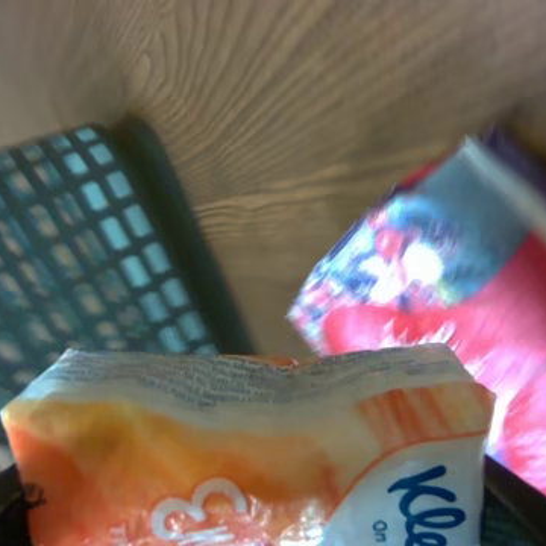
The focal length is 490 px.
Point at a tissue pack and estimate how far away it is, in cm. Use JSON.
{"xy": [249, 440], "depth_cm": 6.6}
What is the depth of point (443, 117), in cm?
19.0
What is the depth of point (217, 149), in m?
0.348
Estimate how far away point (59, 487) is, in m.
0.068
